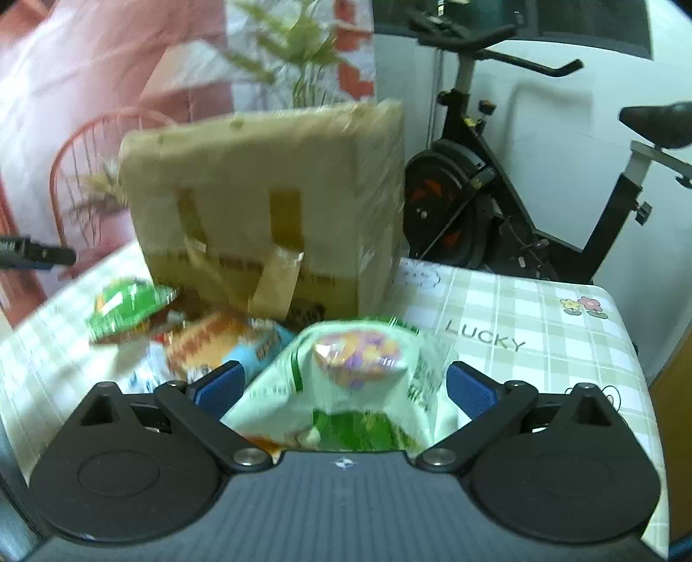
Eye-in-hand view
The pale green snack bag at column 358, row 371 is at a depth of 184 mm.
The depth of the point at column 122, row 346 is 341 mm.
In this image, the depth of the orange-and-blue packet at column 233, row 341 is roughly 263 mm.
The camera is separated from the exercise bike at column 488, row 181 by 835 mm.
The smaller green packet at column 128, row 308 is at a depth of 305 mm.
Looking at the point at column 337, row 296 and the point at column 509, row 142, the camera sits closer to the point at column 337, row 296.
